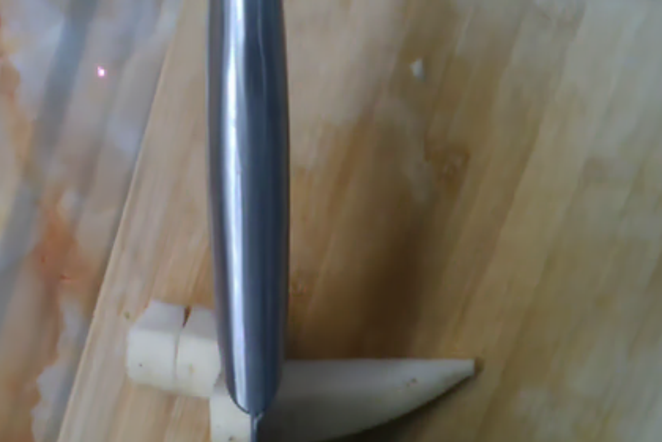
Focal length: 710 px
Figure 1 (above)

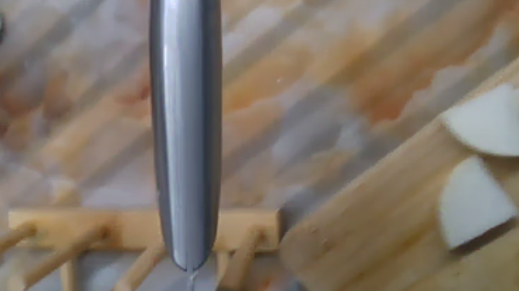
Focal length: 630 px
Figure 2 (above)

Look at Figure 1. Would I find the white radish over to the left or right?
left
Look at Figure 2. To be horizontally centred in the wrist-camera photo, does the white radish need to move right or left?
left
